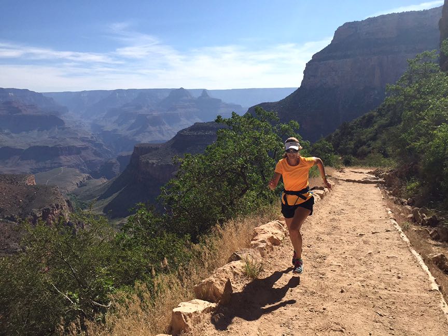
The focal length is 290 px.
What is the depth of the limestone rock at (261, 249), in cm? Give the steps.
Edges: (250, 246), (272, 246)
True size ≈ 38.6 cm
Size in pixels = 272 − 250 = 22 px
Distance = focal length × true size / size in pixels = 290 × 38.6 / 22 = 508.8 cm
